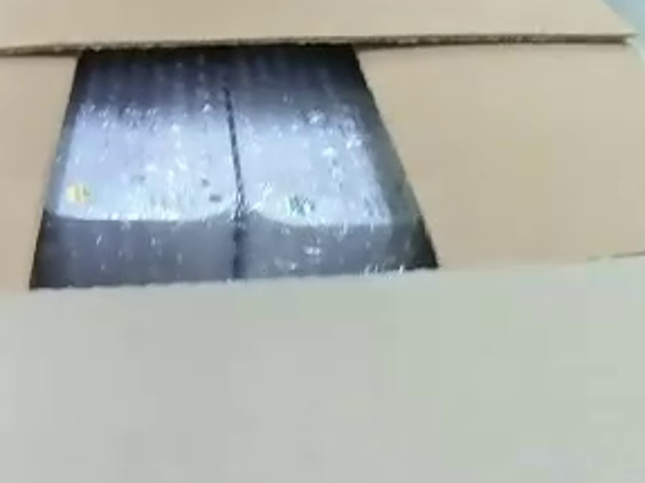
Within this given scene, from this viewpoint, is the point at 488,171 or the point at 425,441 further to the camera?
the point at 488,171

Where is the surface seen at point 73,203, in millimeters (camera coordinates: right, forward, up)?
(-79, 248, 12)

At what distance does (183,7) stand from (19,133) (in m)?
0.094

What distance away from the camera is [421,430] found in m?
0.124

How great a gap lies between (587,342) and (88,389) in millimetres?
91

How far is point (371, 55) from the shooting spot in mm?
291

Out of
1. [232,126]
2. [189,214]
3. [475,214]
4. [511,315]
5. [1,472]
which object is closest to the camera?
[1,472]

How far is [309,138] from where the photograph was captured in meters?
0.297

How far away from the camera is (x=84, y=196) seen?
25.1cm

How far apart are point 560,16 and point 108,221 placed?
0.659ft

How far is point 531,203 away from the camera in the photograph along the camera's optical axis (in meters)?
0.232

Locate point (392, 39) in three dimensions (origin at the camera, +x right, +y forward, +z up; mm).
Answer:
(26, 295, 75)

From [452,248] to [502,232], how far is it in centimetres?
1.7

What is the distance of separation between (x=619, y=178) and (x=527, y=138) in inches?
1.30

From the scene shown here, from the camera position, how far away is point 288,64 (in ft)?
1.103

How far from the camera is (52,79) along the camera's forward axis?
0.262m

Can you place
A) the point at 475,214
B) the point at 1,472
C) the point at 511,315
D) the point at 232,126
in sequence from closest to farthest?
the point at 1,472 → the point at 511,315 → the point at 475,214 → the point at 232,126

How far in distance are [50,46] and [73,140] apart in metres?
0.036

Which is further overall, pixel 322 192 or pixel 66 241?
pixel 322 192

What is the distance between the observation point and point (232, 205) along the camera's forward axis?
0.862 ft

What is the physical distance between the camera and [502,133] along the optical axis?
0.258m

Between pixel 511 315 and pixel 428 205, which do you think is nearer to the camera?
pixel 511 315

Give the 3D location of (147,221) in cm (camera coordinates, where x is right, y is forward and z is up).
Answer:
(-5.5, 25.0, 0.6)
